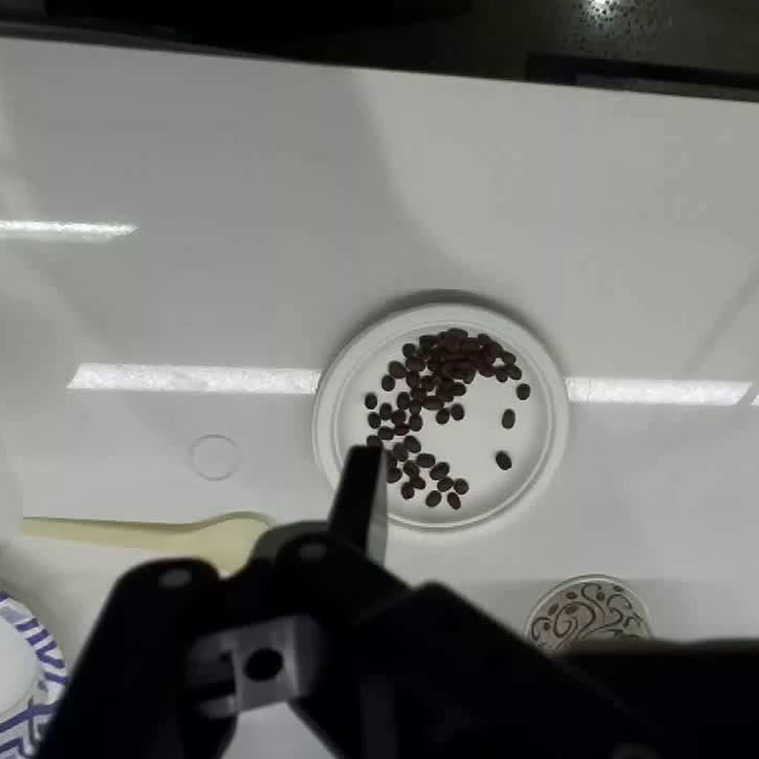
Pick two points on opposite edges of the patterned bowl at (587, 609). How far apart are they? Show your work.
Real size ≈ 7.4 cm
Opposite edges: (528, 620), (641, 603)
Apparent size = √((641 − 528)² + (620 − 603)²) = 114 px
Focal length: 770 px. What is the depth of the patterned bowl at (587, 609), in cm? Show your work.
Distance from the camera = focal length × real size / apparent size = 770 × 7.4 / 114 = 50.0 cm
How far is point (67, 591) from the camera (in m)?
0.470
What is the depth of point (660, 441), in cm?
49.2
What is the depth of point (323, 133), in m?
0.406
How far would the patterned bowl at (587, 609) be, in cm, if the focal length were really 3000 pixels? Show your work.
Distance from the camera = focal length × real size / apparent size = 3000 × 7.4 / 114 = 194.7 cm
